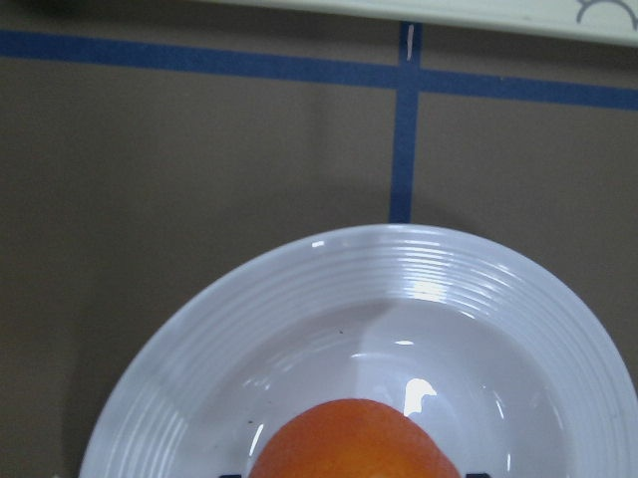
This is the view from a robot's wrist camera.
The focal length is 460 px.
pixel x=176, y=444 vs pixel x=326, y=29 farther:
pixel x=326, y=29
